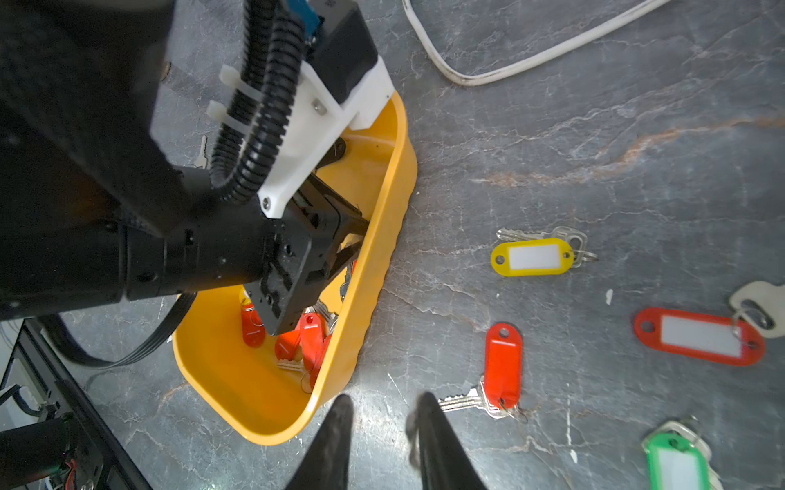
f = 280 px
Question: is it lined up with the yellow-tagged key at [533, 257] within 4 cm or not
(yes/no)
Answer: no

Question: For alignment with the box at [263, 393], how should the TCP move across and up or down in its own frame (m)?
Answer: left 0.098 m, down 0.110 m

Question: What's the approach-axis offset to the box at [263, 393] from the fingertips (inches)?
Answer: 3.2 in

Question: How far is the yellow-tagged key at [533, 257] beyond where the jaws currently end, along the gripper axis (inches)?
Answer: 3.9 in

